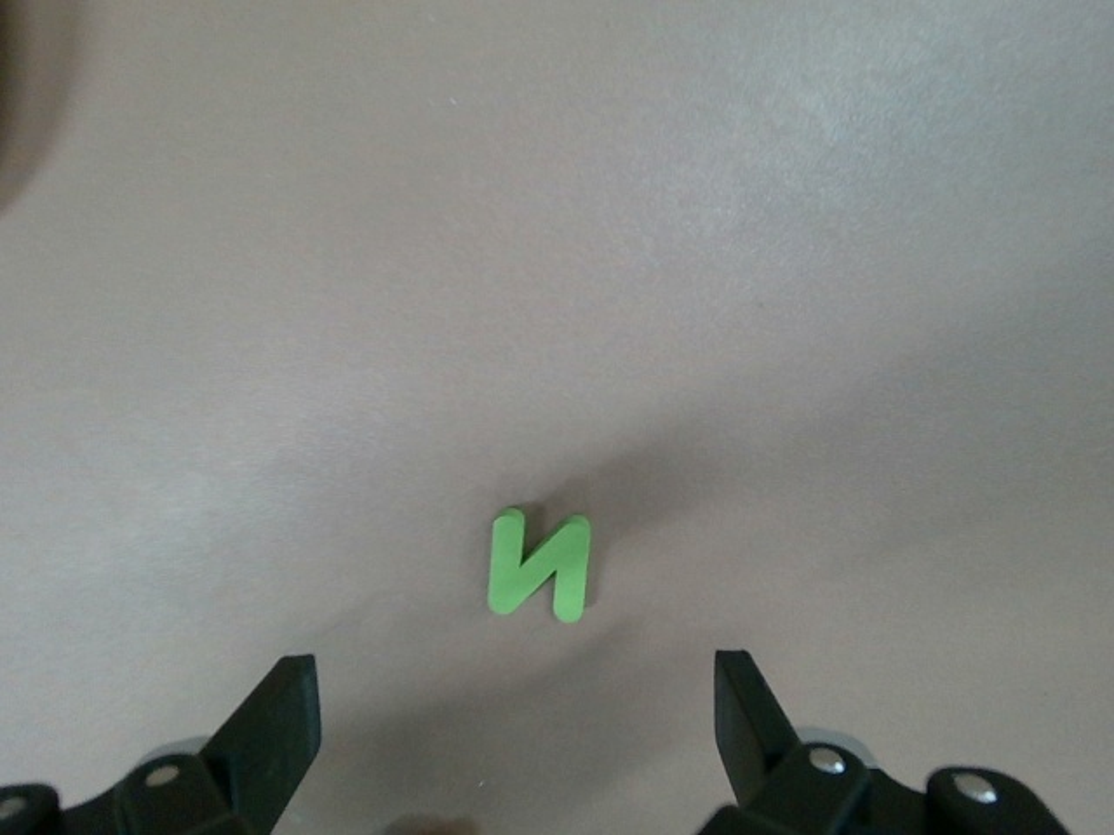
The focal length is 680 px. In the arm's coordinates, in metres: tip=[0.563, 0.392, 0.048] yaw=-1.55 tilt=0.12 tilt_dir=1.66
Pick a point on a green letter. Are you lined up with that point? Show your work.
Green letter: at (563, 555)
Where the gripper would land: (541, 595)
Offset right in the picture ≈ 0.006 m
Offset up in the picture ≈ 0.013 m
Picture right, in the arm's axes = (cos(yaw), sin(yaw)) = (cos(-1.55), sin(-1.55)) = (0.021, -1.000)
Picture up, in the arm's axes = (-sin(yaw), cos(yaw)) = (1.000, 0.021)
Move = offset right × picture right + offset up × picture up = 0.006 × (0.021, -1.000) + 0.013 × (1.000, 0.021) = (0.013, -0.006) m
New position = tip + move = (0.563, 0.392) + (0.013, -0.006) = (0.576, 0.386) m
Length of the move = √(0.013² + (-0.006)²) = 0.014 m
Lined up (within 0.02 m)? 0.014 < 0.02, so yes
